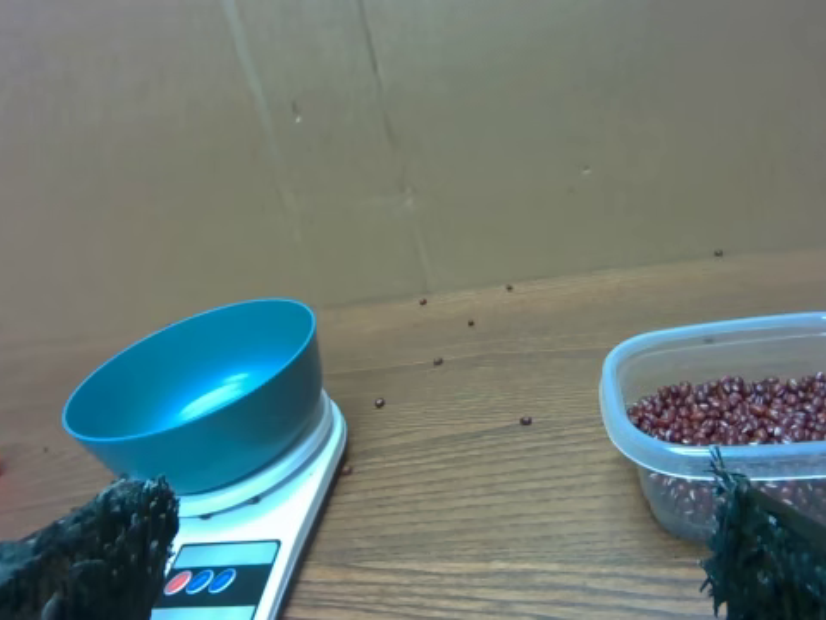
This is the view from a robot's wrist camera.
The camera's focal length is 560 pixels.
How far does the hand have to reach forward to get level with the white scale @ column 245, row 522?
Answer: 183 mm
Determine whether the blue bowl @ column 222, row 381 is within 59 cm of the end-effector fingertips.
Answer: Yes
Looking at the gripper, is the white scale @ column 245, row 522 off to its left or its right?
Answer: Left
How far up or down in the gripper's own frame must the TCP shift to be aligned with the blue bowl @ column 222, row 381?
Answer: 172 mm down
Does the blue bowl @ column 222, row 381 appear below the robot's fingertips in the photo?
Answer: No
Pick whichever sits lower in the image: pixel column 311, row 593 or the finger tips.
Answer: Pixel column 311, row 593
